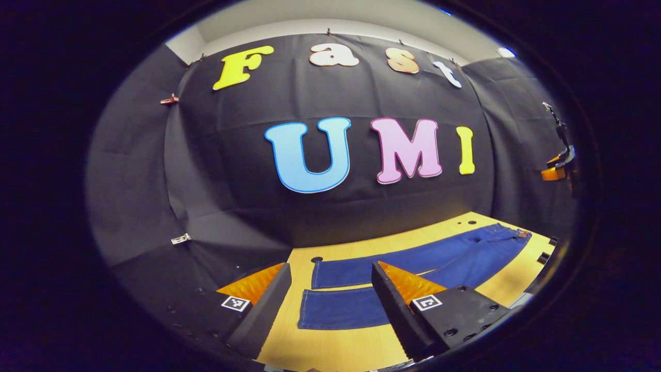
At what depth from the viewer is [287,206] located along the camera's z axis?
670 millimetres

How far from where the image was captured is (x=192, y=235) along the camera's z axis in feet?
1.936

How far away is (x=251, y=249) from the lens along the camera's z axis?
691 mm

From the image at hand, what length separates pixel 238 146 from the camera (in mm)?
583

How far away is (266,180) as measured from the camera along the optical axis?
63.2 centimetres

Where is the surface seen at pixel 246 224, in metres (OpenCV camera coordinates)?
(-0.384, 0.183, 0.672)

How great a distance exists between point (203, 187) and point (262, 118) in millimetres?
452

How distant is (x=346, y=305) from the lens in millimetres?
356

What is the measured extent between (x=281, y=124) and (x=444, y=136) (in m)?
0.723

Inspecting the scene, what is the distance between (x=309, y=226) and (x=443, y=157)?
2.366 feet

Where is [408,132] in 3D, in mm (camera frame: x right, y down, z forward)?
(326, -269, 590)

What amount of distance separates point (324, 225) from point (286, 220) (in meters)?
0.163

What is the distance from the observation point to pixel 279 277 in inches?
4.46

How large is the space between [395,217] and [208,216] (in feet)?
2.935

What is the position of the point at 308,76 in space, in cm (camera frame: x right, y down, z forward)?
(-9.0, -53.8, 54.0)

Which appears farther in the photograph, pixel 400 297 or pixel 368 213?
pixel 368 213

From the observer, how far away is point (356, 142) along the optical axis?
60.2 centimetres

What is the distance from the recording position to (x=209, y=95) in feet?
1.681

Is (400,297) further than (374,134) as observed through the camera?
No

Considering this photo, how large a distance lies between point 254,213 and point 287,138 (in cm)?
38.6
